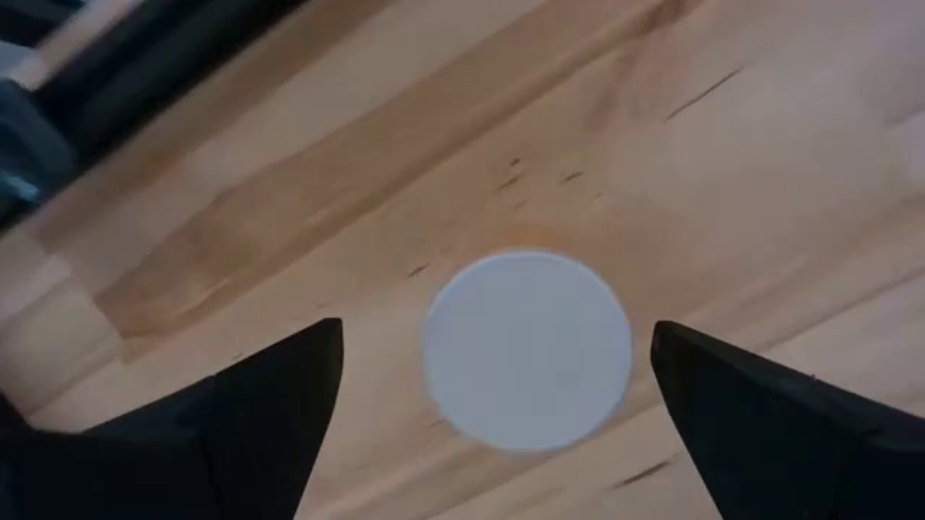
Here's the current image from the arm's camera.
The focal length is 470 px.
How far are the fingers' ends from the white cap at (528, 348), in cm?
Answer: 1.2 centimetres
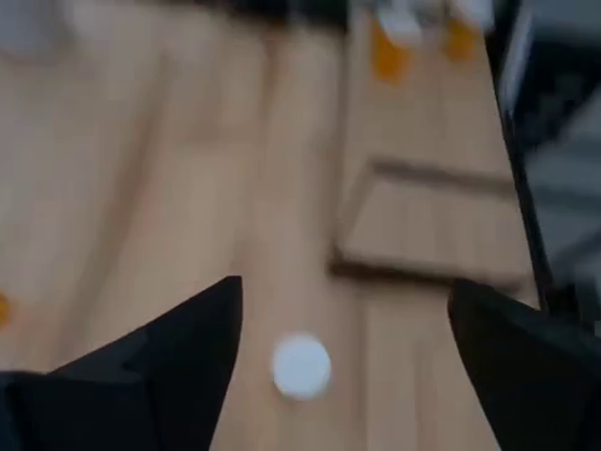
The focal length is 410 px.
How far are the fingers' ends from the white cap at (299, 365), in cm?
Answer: 22.3 centimetres
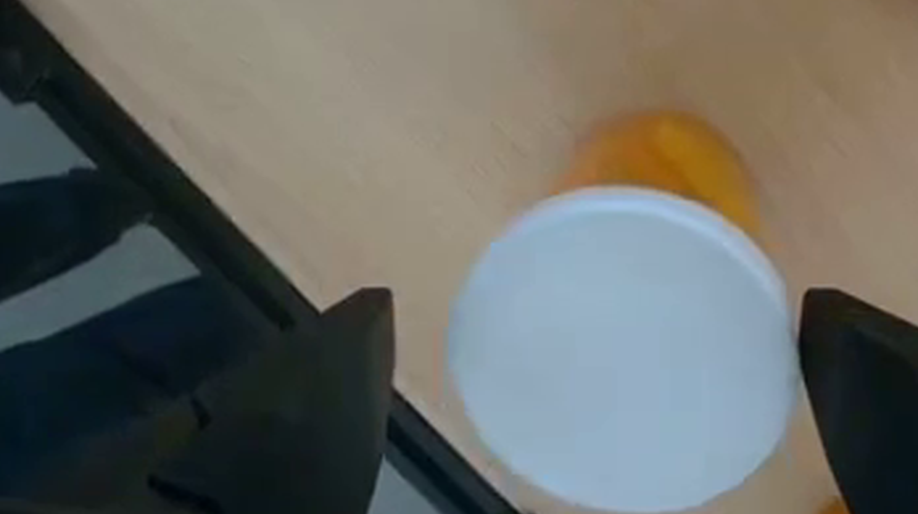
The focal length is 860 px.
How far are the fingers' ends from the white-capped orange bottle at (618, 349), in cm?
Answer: 1.5 centimetres
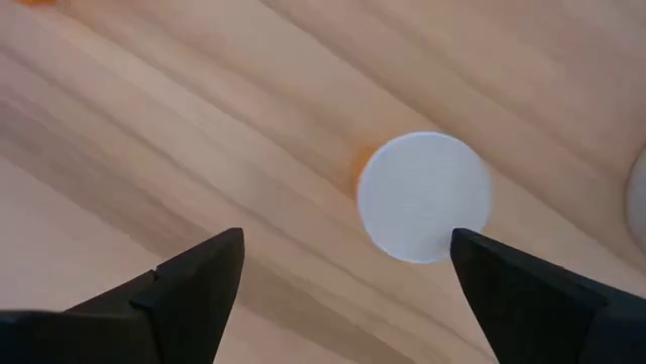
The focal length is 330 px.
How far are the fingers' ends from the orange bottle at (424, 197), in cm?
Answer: 3.0 centimetres
